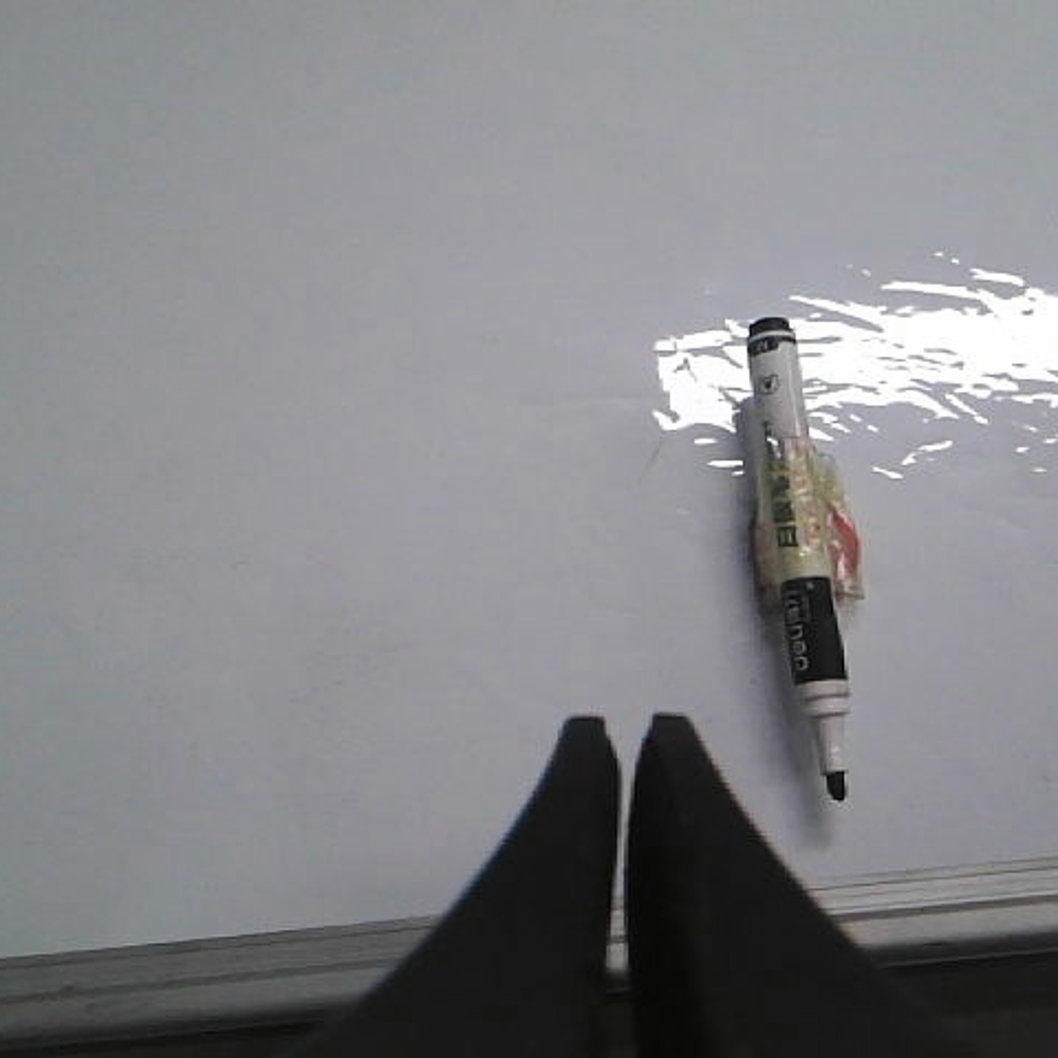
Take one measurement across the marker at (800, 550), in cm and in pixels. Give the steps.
Physical size ≈ 13.8 cm
Edges: (760, 321), (844, 798)
Apparent size = √((844 - 760)² + (798 - 321)²) = 484 px
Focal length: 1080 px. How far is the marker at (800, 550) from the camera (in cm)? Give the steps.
Depth = focal length · physical size / apparent size = 1080 · 13.8 / 484 = 30.8 cm
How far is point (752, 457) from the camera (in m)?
0.334
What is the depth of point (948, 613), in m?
0.314
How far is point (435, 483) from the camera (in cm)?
33.2
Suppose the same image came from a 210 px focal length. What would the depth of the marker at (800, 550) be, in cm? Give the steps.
Depth = focal length · physical size / apparent size = 210 · 13.8 / 484 = 6.0 cm
